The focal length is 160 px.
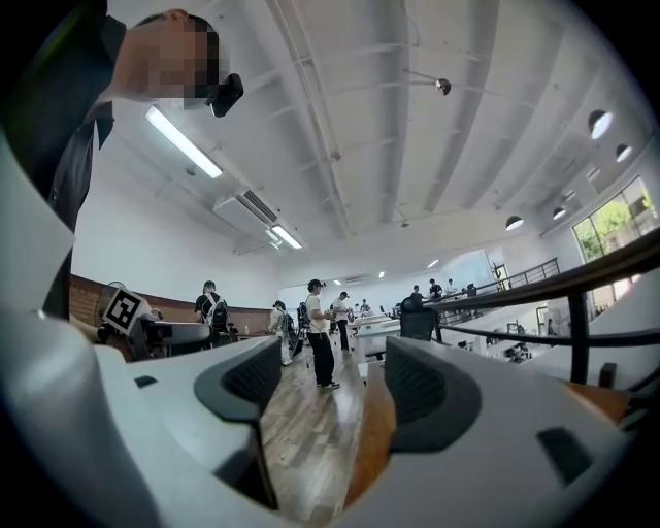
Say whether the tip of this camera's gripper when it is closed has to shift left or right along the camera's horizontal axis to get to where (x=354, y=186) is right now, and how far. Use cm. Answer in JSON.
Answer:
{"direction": "right", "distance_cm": 53.4}

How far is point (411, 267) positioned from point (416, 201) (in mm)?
2176

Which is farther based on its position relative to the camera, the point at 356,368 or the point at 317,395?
the point at 356,368

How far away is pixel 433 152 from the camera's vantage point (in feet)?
8.025

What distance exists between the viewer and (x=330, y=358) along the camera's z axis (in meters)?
2.021

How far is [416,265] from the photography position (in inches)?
191.04

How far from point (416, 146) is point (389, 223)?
7.931ft

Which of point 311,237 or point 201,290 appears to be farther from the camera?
point 311,237

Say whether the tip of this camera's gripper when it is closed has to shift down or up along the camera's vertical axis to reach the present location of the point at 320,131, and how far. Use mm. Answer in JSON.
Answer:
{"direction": "up", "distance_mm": 1820}

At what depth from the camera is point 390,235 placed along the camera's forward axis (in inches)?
180.60

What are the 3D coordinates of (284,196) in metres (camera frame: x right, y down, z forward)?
(-0.944, -1.304, 2.983)

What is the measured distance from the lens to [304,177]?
2.671 meters

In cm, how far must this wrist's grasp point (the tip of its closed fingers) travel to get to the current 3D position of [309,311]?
221.8

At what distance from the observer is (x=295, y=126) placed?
175.4 centimetres

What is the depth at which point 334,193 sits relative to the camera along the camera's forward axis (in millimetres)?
3018

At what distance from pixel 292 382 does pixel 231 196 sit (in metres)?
3.162

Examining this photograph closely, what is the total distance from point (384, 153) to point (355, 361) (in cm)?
421.1

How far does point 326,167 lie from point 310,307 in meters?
2.310

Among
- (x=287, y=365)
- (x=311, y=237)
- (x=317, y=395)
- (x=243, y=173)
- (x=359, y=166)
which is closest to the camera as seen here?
(x=317, y=395)

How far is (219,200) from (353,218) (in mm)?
3220

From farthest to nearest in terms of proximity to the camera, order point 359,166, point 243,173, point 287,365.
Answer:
1. point 287,365
2. point 359,166
3. point 243,173

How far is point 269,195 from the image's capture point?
9.360 ft

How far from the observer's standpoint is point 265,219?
8.636ft

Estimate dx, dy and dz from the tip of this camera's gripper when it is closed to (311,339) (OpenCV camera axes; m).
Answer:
(-0.255, 1.117, 1.990)

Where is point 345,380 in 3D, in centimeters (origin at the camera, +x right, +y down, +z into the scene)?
(25.6, 192.6, 209.8)

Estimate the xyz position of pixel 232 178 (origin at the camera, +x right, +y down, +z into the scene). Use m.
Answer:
(-1.621, -1.346, 2.153)

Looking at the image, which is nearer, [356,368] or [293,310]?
[356,368]
